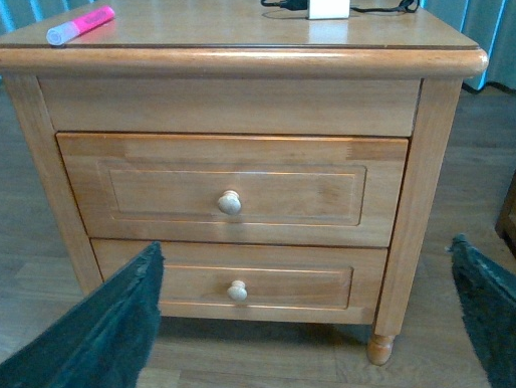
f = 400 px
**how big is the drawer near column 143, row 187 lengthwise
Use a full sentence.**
Tip to tip, the drawer near column 143, row 187 measures about 36.4 cm.

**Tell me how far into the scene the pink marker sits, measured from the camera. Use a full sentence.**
Looking through the camera, the pink marker is about 38.0 cm away.

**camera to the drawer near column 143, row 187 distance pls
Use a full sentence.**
Looking through the camera, the drawer near column 143, row 187 is about 44.9 cm away.

